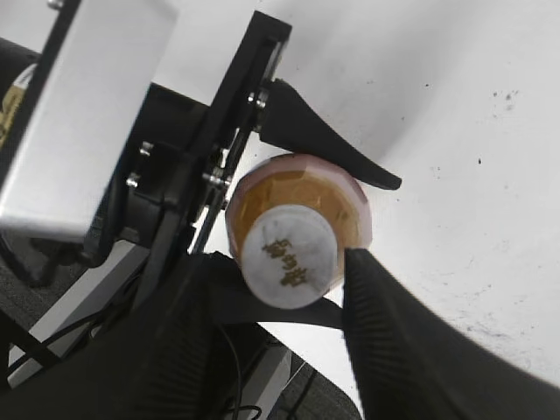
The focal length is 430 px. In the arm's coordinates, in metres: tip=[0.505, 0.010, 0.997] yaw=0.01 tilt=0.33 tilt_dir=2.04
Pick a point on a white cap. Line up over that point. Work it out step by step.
White cap: at (289, 253)
Going straight down, the gripper lands at: (279, 281)
Gap right in the image ≈ 0.003 m
Gap up in the image ≈ 0.008 m
Image right, in the arm's axes = (cos(yaw), sin(yaw)) = (cos(0.01), sin(0.01)) = (1.000, 0.010)
Image up, in the arm's axes = (-sin(yaw), cos(yaw)) = (-0.010, 1.000)
Move = gap right * image right + gap up * image up = 0.003 * (1.000, 0.010) + 0.008 * (-0.010, 1.000) = (0.003, 0.008) m
New position = tip + move = (0.505, 0.010) + (0.003, 0.008) = (0.508, 0.018) m
Distance to move = sqrt(0.003^2 + 0.008^2) = 0.009 m
Lined up before moving (within 0.02 m)? 0.009 < 0.02, so yes
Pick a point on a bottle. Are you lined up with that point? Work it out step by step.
Bottle: at (298, 209)
Going straight down, the gripper lands at: (279, 281)
Gap right in the image ≈ 0.005 m
Gap up in the image ≈ 0.020 m
Image right, in the arm's axes = (cos(yaw), sin(yaw)) = (cos(0.01), sin(0.01)) = (1.000, 0.010)
Image up, in the arm's axes = (-sin(yaw), cos(yaw)) = (-0.010, 1.000)
Move = gap right * image right + gap up * image up = 0.005 * (1.000, 0.010) + 0.020 * (-0.010, 1.000) = (0.005, 0.020) m
New position = tip + move = (0.505, 0.010) + (0.005, 0.020) = (0.510, 0.030) m
Distance to move = sqrt(0.005^2 + 0.020^2) = 0.021 m
Lined up (within 0.02 m)? 0.021 >= 0.02, so no
